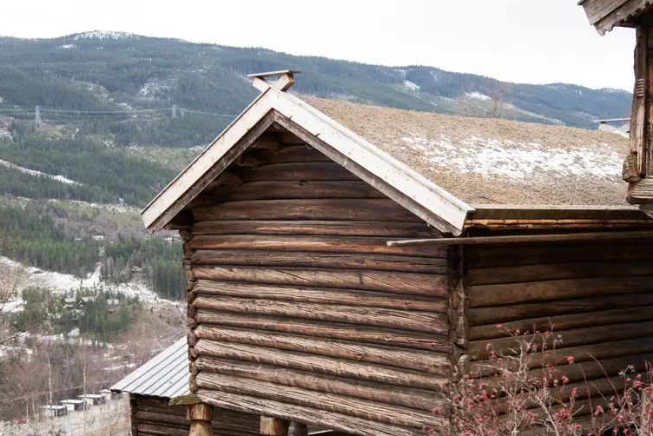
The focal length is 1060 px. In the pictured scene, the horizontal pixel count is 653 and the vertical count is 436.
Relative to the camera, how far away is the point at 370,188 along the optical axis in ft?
39.1

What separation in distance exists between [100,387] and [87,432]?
9876 mm

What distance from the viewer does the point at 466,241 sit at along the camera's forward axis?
10.7m

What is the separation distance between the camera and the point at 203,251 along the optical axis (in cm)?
1436

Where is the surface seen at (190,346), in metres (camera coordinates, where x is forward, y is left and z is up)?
(14.71, 1.87, -1.77)

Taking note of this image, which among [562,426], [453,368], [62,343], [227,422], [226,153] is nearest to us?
[562,426]

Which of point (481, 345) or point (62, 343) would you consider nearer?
point (481, 345)

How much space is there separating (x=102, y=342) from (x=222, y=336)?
65.4 meters

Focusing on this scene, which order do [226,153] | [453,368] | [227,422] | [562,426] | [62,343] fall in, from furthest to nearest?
[62,343]
[227,422]
[226,153]
[453,368]
[562,426]

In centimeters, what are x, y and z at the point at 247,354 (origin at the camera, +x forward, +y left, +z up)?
(1381, 103, -178)

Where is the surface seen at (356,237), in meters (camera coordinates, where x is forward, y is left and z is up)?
(12.17, -0.34, -0.22)

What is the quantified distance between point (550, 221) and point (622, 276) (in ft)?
6.84

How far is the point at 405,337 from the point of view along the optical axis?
1155cm

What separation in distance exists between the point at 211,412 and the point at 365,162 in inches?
211

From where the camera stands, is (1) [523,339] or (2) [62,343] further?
(2) [62,343]

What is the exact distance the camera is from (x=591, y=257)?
1258 centimetres

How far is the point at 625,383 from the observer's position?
491 inches

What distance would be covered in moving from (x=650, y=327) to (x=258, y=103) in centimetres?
571

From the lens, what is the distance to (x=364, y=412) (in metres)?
12.1

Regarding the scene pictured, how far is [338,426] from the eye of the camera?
12335mm

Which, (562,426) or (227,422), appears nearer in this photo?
(562,426)

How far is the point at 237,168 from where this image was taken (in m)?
13.6

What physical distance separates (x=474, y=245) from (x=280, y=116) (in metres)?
2.79
